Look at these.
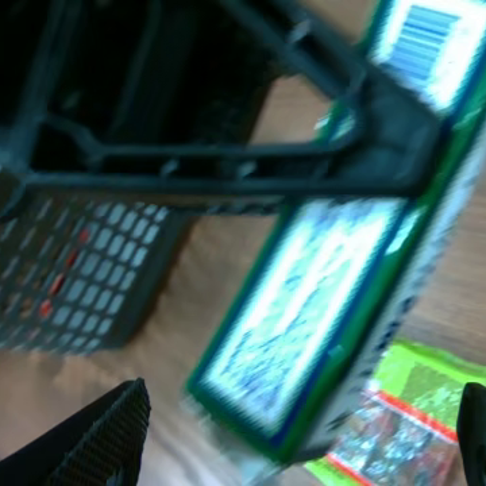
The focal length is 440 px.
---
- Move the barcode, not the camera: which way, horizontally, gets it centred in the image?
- Left
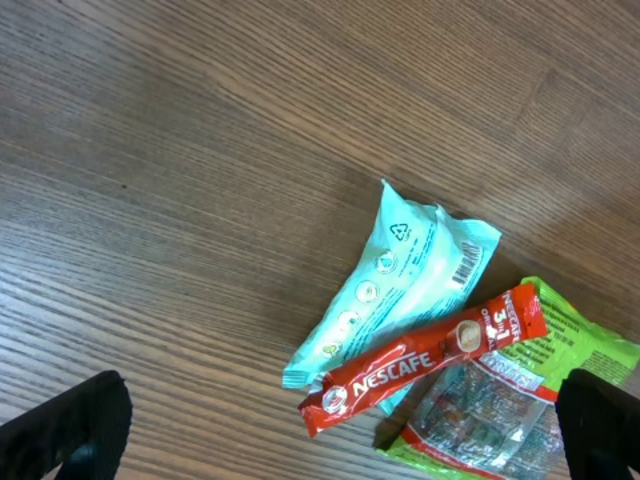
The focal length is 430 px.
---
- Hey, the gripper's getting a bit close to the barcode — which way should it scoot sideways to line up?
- Right
